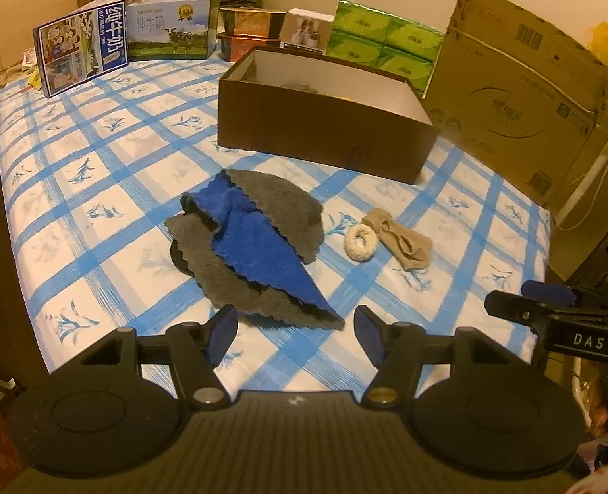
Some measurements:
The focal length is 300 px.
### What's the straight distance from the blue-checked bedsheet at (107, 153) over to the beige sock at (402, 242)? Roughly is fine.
Roughly 0.48 m

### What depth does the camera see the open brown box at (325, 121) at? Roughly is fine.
Roughly 0.41 m

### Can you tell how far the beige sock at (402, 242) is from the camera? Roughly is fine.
Roughly 0.37 m

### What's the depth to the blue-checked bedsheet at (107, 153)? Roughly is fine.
Roughly 0.40 m

